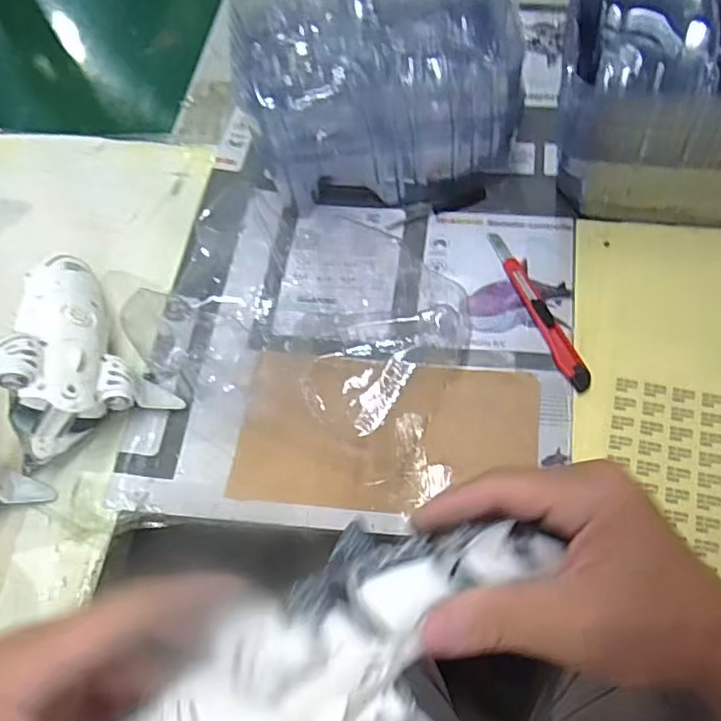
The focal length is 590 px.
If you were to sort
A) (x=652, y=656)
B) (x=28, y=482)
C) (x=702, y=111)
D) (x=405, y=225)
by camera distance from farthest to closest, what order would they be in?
(x=405, y=225)
(x=28, y=482)
(x=702, y=111)
(x=652, y=656)

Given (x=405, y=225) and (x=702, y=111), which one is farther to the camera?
(x=405, y=225)

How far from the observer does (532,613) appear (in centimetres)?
21.3

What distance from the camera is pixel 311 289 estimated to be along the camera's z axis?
0.478 meters

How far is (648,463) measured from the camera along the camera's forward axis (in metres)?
0.367

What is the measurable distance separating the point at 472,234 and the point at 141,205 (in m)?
0.280

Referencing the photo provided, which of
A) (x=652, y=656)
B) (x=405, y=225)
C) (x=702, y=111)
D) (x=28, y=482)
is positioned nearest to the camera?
(x=652, y=656)

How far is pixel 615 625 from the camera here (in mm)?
203

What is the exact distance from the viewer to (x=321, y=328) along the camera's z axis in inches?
18.05

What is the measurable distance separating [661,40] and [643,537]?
37.1 cm

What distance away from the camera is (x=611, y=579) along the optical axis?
8.10 inches

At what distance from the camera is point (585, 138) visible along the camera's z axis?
1.367 feet

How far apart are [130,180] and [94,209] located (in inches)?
1.54

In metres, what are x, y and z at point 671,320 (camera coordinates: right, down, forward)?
(0.233, -0.030, 0.416)

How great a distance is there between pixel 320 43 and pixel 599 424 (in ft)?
1.103

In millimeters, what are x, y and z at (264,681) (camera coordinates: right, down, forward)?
(-33, 115, 207)

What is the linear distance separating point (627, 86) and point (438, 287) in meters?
0.194

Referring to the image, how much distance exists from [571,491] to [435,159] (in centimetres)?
32.4

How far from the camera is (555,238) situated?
468 millimetres

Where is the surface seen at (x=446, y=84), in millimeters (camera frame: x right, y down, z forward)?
(65, -196, 438)

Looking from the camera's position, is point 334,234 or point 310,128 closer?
point 310,128

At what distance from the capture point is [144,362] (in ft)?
1.493

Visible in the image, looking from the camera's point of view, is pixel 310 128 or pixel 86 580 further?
pixel 310 128
